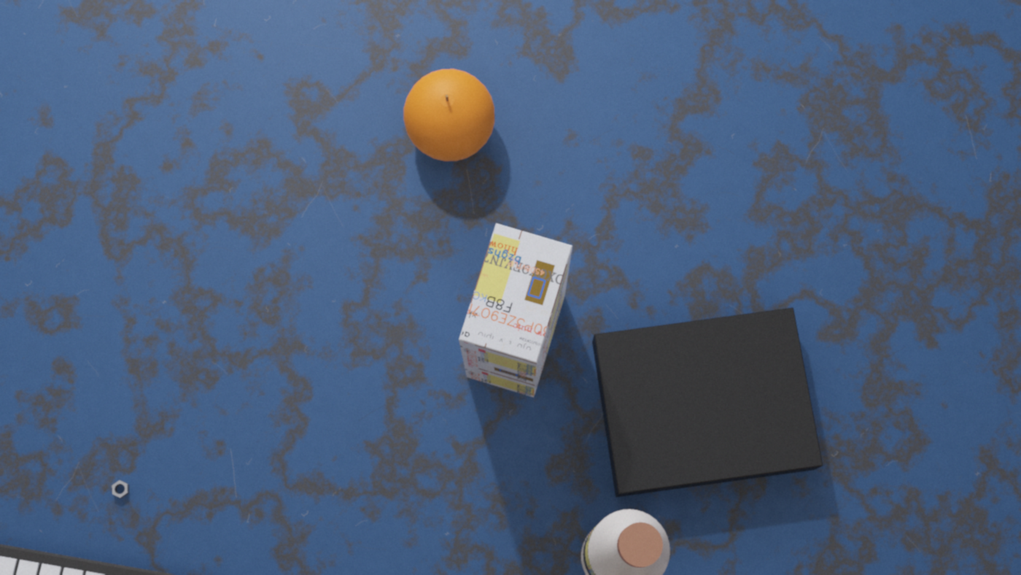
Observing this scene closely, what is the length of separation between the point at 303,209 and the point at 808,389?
1.537 feet

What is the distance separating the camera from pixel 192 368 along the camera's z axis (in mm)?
1194

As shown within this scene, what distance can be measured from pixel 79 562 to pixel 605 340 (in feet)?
1.569

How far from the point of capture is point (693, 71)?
1255 millimetres

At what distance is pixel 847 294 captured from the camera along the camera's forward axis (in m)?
1.207

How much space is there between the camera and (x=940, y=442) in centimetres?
117.7

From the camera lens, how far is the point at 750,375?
115.3 cm

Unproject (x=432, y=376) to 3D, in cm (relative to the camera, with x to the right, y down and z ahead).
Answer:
(-6.8, 7.7, 119.2)

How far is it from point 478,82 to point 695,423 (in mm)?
348

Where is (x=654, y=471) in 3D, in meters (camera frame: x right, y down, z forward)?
(0.119, 0.152, 1.135)

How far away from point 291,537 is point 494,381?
21.7 centimetres

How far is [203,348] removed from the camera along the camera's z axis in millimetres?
1198

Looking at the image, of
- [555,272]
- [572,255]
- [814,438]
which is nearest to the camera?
[555,272]

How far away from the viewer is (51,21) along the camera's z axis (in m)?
1.269

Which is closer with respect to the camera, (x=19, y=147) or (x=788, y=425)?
(x=788, y=425)

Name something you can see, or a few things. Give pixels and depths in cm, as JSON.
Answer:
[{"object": "bottle", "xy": [626, 546], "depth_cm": 93.1}]

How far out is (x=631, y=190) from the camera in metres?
1.229
